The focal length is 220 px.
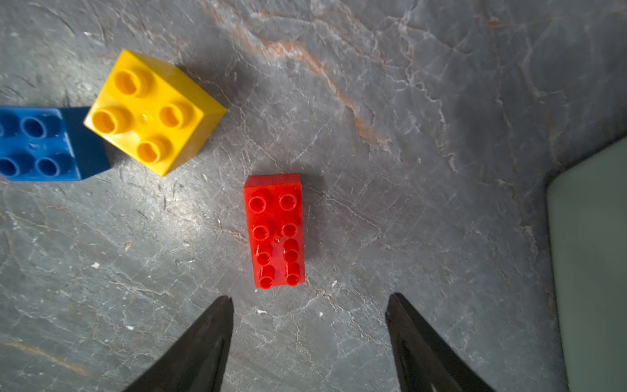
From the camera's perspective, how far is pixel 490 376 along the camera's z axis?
23.8 cm

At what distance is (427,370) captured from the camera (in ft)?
0.239

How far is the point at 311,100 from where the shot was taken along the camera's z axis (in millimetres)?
125

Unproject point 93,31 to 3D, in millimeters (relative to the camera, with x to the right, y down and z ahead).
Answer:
(-102, -70, 104)

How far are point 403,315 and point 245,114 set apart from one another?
0.119 meters

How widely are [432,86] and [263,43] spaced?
0.099m

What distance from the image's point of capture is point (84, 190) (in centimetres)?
12.7

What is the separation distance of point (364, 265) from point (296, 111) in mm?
116

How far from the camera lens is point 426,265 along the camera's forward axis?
17.6cm

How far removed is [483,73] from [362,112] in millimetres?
76

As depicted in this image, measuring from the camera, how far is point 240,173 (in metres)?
0.134

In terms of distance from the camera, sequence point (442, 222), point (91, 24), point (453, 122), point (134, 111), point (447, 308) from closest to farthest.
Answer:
point (134, 111) < point (91, 24) < point (453, 122) < point (442, 222) < point (447, 308)

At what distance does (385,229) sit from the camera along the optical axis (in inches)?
6.29

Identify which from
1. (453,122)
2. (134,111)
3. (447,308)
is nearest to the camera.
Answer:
(134,111)

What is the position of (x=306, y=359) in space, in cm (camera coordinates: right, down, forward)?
(-0.2, 14.1, 19.6)

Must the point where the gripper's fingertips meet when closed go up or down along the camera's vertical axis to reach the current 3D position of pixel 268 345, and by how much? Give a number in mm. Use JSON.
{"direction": "down", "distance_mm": 72}

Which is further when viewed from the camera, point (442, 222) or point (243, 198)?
point (442, 222)

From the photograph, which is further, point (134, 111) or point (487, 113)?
point (487, 113)

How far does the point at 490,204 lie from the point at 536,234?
2.27 inches

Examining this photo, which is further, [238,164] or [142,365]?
[142,365]

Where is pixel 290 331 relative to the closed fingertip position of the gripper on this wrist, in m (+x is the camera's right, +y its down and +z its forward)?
(-0.016, 0.059, 0.087)

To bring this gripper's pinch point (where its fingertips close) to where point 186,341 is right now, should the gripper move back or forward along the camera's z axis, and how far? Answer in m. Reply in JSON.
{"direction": "back", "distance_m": 0.025}

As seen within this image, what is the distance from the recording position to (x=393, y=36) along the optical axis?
12.0cm

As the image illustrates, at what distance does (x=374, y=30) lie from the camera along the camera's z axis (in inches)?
4.63

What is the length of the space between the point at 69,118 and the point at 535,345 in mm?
413

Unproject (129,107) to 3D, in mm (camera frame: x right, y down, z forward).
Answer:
(-67, -28, 81)

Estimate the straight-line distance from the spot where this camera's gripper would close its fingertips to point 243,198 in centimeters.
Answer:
7.6
